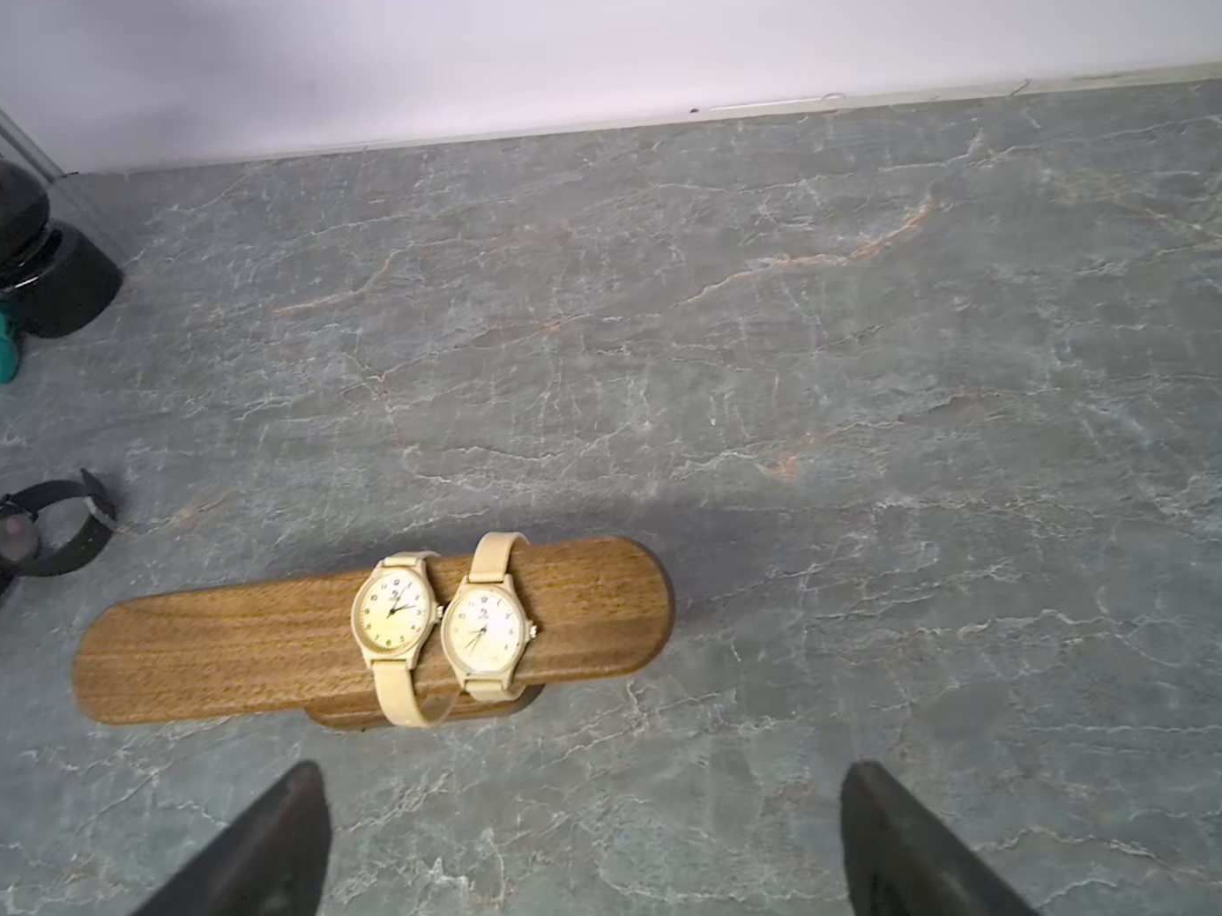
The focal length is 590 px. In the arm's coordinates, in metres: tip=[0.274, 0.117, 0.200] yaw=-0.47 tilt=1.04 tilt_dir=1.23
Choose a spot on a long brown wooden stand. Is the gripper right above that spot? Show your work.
Long brown wooden stand: at (242, 649)
Going straight down, the gripper lands at: (674, 844)
Gap right in the image ≈ -0.162 m
Gap up in the image ≈ 0.060 m
Image right, in the arm's axes = (cos(yaw), sin(yaw)) = (cos(-0.47), sin(-0.47)) = (0.892, -0.453)
Image up, in the arm's axes = (-sin(yaw), cos(yaw)) = (0.453, 0.892)
Move = gap right × image right + gap up × image up = -0.162 × (0.892, -0.453) + 0.060 × (0.453, 0.892) = (-0.117, 0.127) m
Goal = tip + move = (0.274, 0.117) + (-0.117, 0.127) = (0.157, 0.244) m
Distance to move = √((-0.117)² + 0.127²) = 0.173 m
Lined up (within 0.02 m)? 0.173 ≥ 0.02, so no
